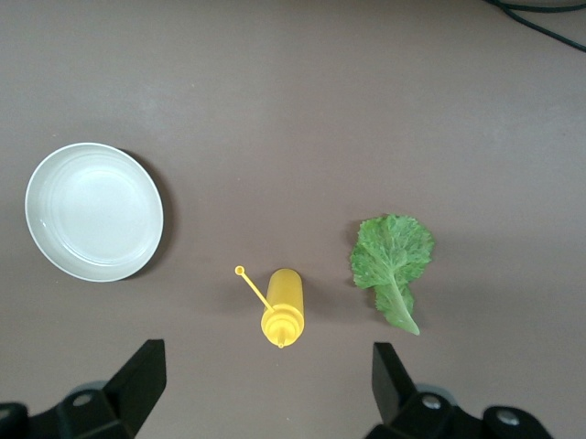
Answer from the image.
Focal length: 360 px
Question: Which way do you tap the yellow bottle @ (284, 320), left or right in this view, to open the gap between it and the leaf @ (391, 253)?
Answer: Left.

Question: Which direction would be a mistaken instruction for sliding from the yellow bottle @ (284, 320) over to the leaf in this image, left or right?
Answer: Left.

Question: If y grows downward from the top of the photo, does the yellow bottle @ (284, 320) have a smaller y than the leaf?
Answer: No.

